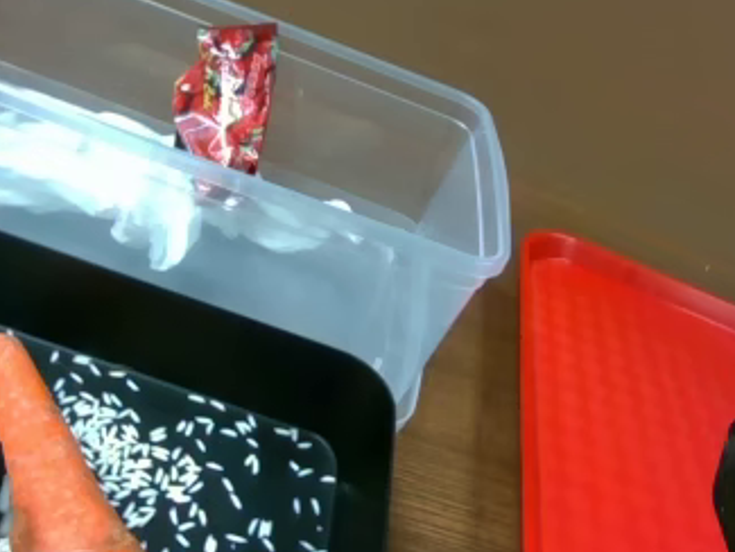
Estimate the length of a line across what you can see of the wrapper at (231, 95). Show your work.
Real span ~ 5.1 cm
Opposite edges: (175, 90), (270, 99)
Span in pixels = sqrt((270 - 175)**2 + (99 - 90)**2) = 95 px
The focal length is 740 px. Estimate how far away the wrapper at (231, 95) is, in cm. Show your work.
Depth = focal length * real span / span in pixels = 740 * 5.1 / 95 = 39.7 cm
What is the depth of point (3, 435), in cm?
24.1
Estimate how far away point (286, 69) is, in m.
0.434
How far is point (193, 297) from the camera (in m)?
0.312
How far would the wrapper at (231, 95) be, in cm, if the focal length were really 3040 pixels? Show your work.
Depth = focal length * real span / span in pixels = 3040 * 5.1 / 95 = 163.2 cm
